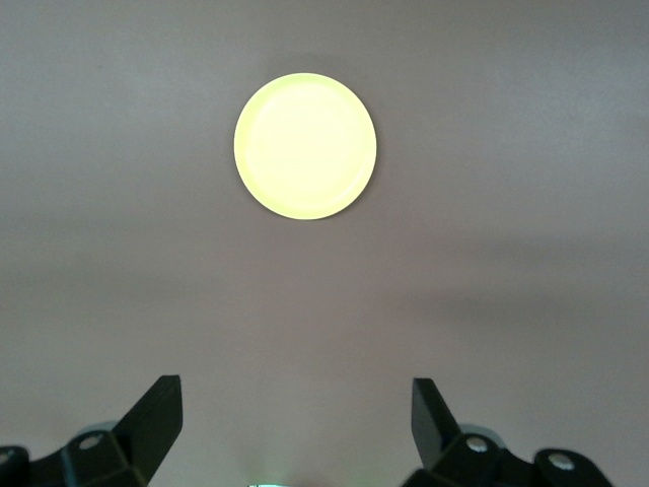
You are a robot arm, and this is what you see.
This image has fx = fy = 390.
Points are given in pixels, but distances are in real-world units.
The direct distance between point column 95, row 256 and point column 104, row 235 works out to four centimetres.
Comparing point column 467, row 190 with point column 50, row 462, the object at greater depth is point column 467, row 190.
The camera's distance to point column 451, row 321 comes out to fifty-seven centimetres.
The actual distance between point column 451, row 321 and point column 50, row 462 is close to fifty-three centimetres.
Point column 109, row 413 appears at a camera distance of sixty-three centimetres.
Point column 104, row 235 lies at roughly fifty-six centimetres from the camera.
